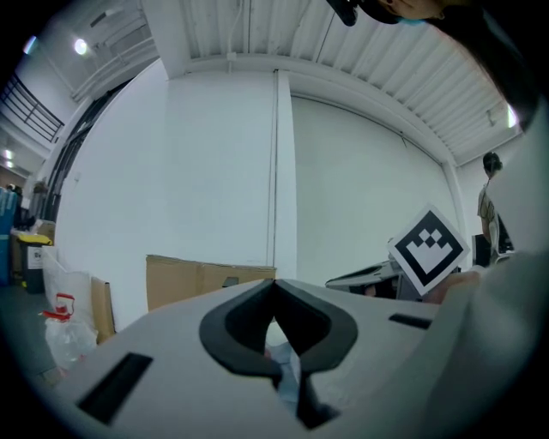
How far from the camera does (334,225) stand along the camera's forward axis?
82.5cm

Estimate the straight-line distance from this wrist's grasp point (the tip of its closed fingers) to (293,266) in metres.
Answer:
0.455

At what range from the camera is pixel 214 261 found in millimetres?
518

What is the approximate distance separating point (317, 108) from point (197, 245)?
5.404 ft

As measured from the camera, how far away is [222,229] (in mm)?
558

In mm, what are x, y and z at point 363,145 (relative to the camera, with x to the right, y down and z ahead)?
(909, -746, 1072)

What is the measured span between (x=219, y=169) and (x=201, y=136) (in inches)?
11.44

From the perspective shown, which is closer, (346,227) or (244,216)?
(244,216)

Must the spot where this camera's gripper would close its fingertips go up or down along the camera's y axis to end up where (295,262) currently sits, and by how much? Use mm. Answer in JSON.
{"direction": "down", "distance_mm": 141}

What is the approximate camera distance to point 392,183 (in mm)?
1025

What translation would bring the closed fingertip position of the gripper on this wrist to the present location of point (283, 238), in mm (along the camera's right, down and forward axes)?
(30, 37, 443)

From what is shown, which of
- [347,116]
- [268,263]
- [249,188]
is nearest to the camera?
[268,263]

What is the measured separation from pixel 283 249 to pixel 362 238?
0.671 metres

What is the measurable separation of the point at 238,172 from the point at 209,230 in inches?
12.52

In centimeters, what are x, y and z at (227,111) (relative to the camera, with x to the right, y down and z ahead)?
(-32.4, -73.5, 71.8)

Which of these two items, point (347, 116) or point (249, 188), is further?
point (347, 116)

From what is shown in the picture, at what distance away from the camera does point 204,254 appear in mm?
521

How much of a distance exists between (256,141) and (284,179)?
1.026 ft

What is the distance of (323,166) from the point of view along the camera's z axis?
92.3 centimetres

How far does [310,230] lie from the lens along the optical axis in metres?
0.795

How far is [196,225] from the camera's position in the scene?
1.784ft

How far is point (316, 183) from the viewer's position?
2.879 feet

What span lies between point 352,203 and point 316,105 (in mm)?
1156

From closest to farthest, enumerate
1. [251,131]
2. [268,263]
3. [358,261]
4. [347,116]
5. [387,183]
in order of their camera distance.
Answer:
[268,263]
[251,131]
[358,261]
[387,183]
[347,116]

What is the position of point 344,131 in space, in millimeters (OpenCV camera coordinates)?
(706, -875, 1074)

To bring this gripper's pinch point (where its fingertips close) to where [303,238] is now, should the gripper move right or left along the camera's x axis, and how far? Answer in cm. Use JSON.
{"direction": "right", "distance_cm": 16.7}

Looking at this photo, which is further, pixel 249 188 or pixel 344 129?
pixel 344 129
